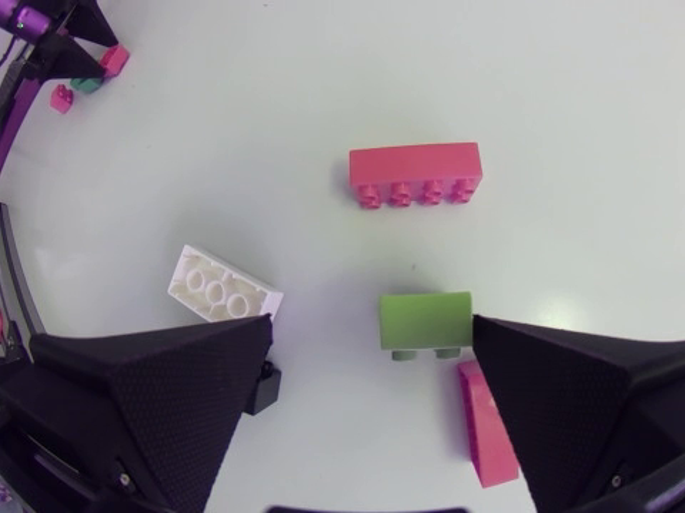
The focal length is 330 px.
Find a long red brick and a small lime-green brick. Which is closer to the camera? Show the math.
Long red brick: pixel (417, 174), depth ≈ 14.9 cm
Small lime-green brick: pixel (428, 321), depth ≈ 10.6 cm
Compare the depths: 10.6 < 14.9
Closer to the camera: small lime-green brick
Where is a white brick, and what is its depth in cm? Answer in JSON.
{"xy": [223, 285], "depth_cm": 16.0}
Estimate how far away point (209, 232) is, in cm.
18.8
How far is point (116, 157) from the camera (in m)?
0.215
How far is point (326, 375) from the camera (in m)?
0.165
